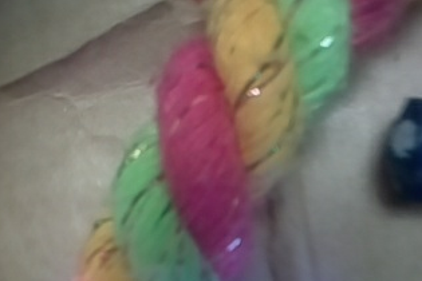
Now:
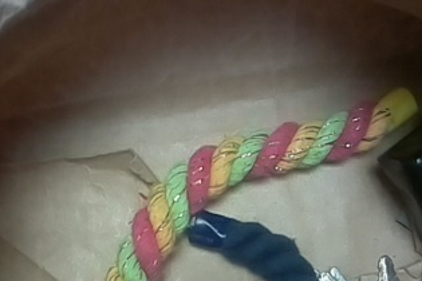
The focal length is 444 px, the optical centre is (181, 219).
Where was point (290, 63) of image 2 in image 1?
out of view
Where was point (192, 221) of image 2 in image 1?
[411, 153]
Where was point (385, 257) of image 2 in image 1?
out of view
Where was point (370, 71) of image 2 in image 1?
out of view
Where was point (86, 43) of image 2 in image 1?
out of view
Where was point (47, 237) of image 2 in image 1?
out of view
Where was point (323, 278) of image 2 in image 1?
out of view
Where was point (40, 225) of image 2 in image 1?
out of view
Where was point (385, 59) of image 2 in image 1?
out of view
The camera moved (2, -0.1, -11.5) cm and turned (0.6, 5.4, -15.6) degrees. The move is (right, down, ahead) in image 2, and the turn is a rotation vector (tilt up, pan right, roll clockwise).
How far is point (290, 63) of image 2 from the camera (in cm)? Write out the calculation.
Match in image 1: out of view, so can't triangulate
Estimated depth ≈ 17.4 cm
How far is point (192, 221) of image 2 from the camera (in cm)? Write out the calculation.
Match in image 1: (411, 153)
Lens distortion: too large to triangulate
Estimated depth ≈ 17.2 cm
